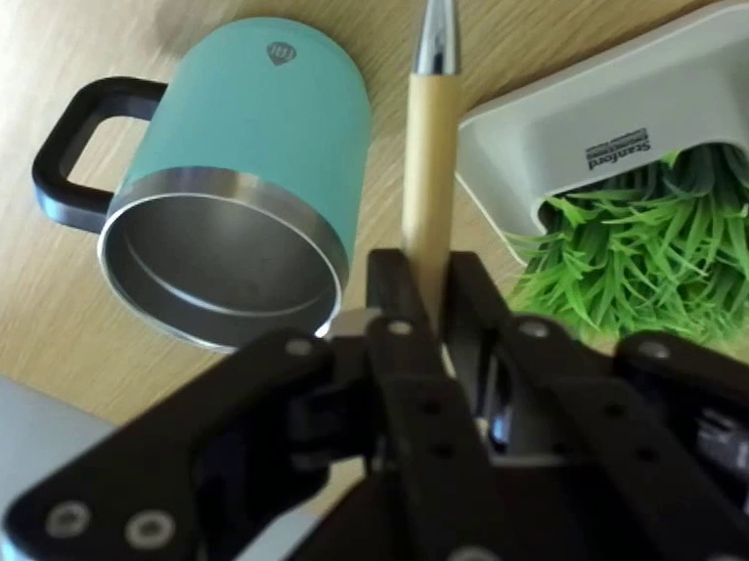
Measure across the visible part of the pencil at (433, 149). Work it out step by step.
True size ≈ 1.1 cm
Edges: (405, 148), (457, 150)
Apparent size = √((457 - 405)² + (150 - 148)²) = 52 px
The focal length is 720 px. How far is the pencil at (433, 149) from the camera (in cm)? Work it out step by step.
Distance from the camera = focal length · true size / apparent size = 720 · 1.1 / 52 = 15.2 cm
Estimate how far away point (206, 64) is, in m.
0.281
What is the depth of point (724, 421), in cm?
10.8
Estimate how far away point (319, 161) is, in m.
0.253
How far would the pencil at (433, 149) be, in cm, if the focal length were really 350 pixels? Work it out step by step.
Distance from the camera = focal length · true size / apparent size = 350 · 1.1 / 52 = 7.4 cm
